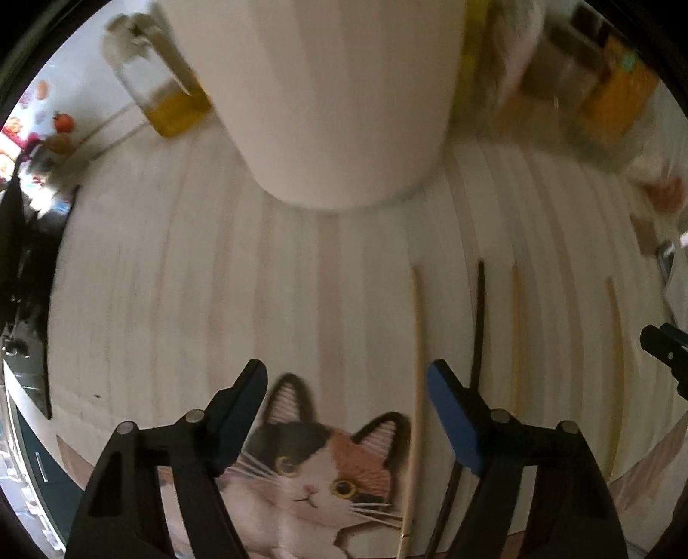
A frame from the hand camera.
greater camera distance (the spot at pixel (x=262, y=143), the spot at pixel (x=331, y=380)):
the spot at pixel (x=331, y=380)
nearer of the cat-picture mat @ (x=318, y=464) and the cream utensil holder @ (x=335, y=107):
the cream utensil holder
